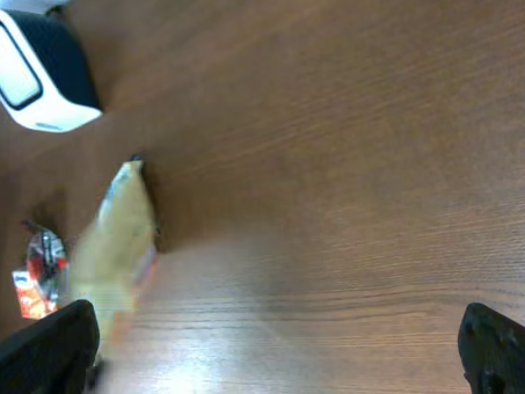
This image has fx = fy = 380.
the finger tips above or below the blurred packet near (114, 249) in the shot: below
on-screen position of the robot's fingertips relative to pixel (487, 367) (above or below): above
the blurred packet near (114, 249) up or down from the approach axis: down
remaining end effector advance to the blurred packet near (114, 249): 11.3 inches
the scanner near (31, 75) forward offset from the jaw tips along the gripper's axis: 13.0 inches
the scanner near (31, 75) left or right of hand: left
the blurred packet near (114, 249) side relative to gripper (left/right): left
